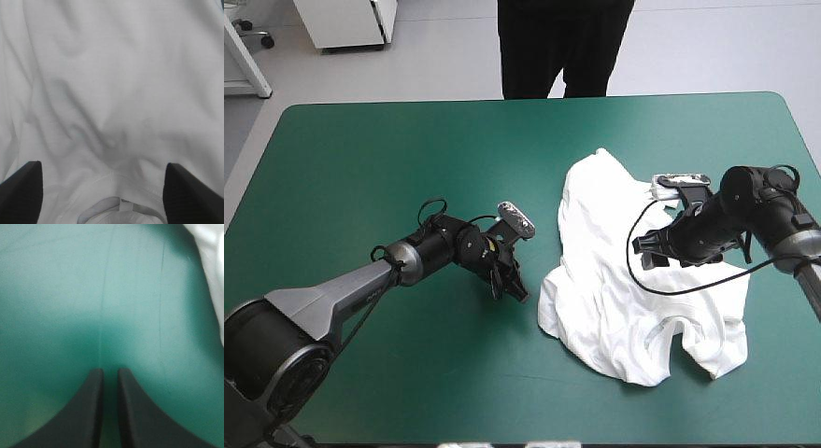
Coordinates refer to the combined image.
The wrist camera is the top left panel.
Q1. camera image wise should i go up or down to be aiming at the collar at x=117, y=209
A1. For the fingers to point right at the collar at x=117, y=209, the wrist-cam view says move down.

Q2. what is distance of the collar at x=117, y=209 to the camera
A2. The distance between the lens and the collar at x=117, y=209 is 23 centimetres.

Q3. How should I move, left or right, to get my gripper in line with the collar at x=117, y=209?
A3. With the gripper as reference, the collar at x=117, y=209 sits to the right.

